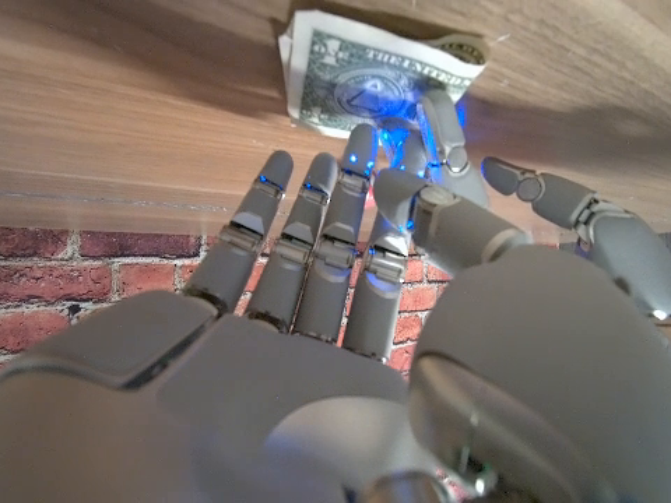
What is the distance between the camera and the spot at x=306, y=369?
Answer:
69 mm
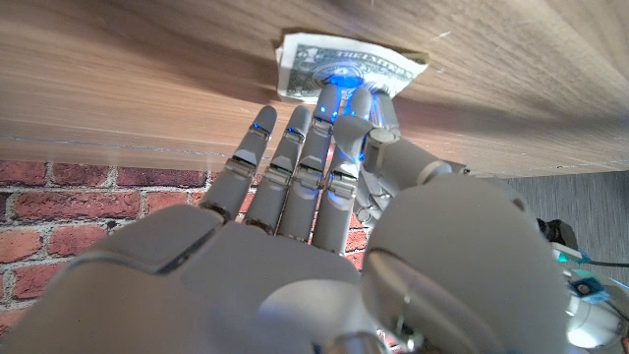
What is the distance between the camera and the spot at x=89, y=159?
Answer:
415 mm
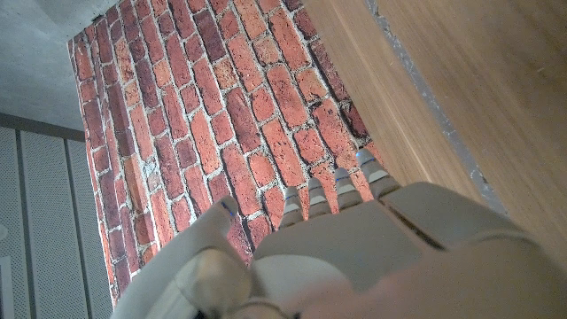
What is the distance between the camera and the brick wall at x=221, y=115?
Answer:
596 mm
